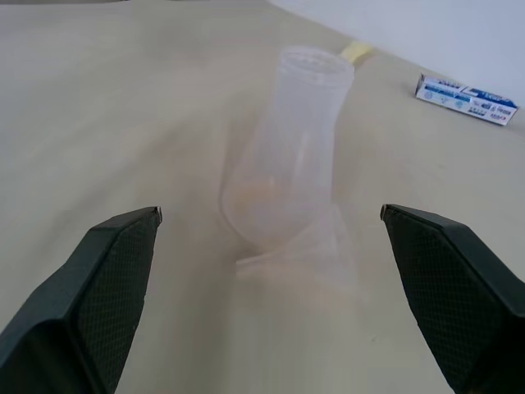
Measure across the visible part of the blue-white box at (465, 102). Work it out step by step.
Real size ≈ 4.5 cm
Edges: (462, 112), (470, 87)
Size in pixels = √((470 − 462)² + (112 − 87)²) = 26 px
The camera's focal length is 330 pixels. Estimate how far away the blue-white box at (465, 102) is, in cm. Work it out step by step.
Depth = focal length × real size / size in pixels = 330 × 4.5 / 26 = 57.1 cm
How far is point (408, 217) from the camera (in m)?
0.09
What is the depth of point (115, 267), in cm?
6.8
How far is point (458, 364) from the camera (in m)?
0.07
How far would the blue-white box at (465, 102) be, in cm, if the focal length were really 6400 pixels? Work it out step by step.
Depth = focal length × real size / size in pixels = 6400 × 4.5 / 26 = 1107.7 cm
